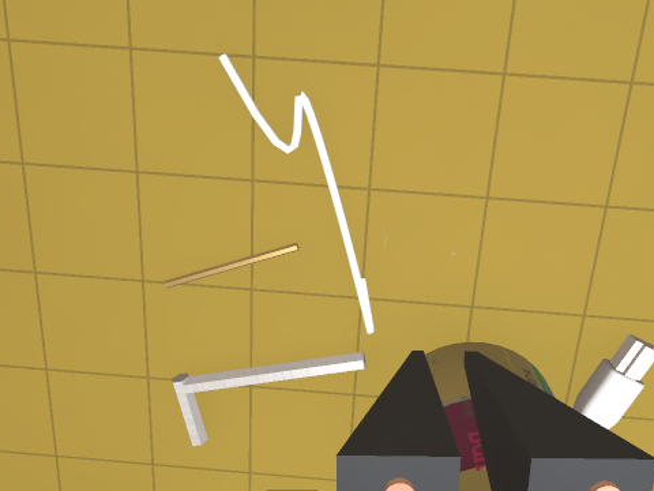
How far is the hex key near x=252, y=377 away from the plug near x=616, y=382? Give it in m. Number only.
0.153
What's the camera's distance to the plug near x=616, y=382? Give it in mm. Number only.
217
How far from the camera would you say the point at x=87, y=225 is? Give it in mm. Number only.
234
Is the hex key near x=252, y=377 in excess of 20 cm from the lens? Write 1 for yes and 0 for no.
1
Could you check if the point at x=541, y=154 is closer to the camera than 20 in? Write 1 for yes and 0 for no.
1
